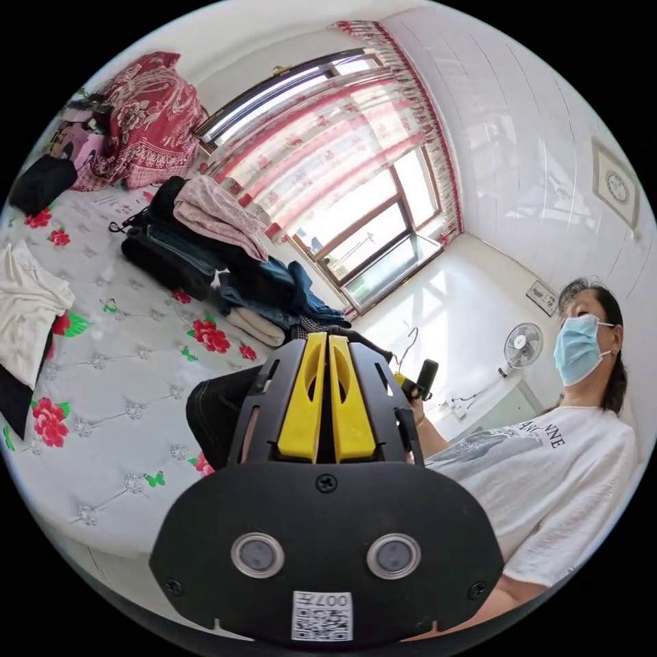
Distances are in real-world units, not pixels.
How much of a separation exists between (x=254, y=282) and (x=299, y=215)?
1.360m

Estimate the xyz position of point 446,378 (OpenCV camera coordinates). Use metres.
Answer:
(1.289, 0.489, 1.869)

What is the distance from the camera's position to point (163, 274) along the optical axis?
0.466 meters

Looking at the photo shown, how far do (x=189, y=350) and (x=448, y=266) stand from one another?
295.2 centimetres

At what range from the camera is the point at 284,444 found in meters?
0.061

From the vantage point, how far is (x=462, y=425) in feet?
5.168

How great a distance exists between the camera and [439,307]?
2.201 meters

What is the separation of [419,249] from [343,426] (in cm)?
301.1

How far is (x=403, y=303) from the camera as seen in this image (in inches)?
97.69

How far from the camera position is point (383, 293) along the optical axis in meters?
2.368

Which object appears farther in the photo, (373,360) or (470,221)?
(470,221)

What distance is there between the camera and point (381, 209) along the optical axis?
6.944ft

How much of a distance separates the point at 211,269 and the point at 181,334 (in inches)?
10.72

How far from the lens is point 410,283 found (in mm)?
2523

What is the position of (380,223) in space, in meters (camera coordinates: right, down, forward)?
(0.689, -1.501, 2.306)

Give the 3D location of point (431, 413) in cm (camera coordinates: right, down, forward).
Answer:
(110.2, 85.1, 181.8)

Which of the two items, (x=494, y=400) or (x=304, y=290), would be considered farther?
(x=494, y=400)

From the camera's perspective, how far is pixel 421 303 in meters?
2.347

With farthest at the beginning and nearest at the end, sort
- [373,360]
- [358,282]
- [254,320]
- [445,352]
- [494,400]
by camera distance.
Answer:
[358,282], [445,352], [494,400], [254,320], [373,360]

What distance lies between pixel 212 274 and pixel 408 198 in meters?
2.644

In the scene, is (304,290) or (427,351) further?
(427,351)

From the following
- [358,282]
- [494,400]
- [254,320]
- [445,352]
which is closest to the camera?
[254,320]

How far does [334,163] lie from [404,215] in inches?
52.63
